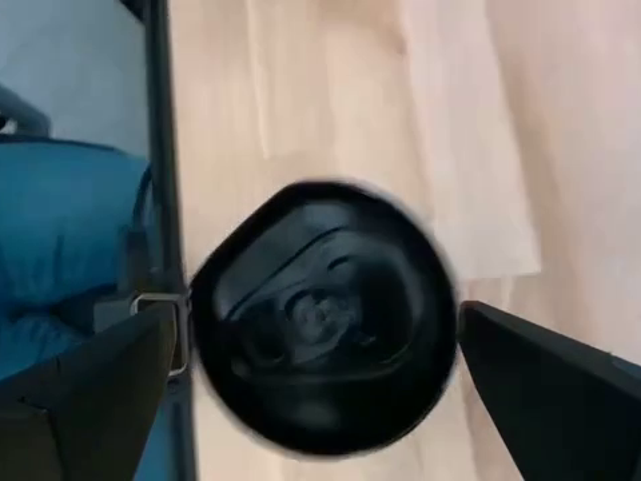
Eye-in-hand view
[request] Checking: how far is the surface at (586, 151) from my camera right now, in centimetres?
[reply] 21.9 centimetres
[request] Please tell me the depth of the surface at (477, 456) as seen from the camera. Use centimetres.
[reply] 20.8 centimetres
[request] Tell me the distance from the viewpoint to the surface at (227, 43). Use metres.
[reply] 0.269 metres
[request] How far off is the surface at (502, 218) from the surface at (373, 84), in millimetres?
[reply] 100 millimetres
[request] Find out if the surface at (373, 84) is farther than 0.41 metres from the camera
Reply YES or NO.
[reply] NO
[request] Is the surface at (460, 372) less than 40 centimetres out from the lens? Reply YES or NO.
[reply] YES
